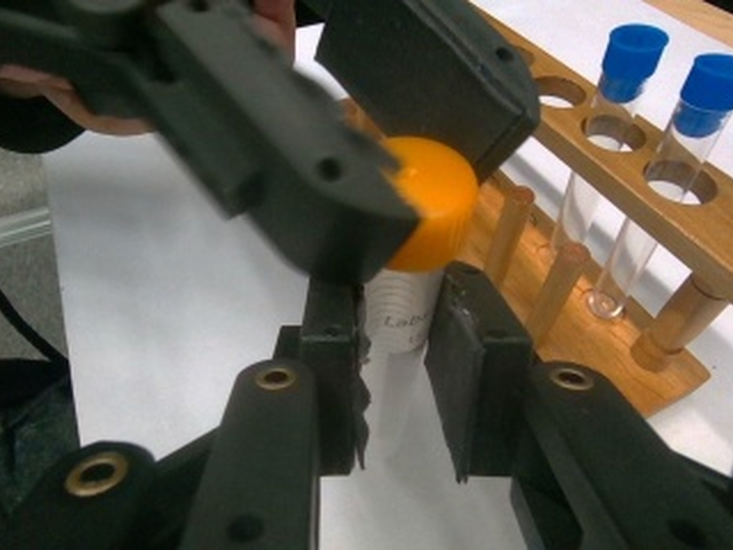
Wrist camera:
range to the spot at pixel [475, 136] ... 8.1 centimetres
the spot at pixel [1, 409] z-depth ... 27.5 centimetres
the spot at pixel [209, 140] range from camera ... 6.7 centimetres
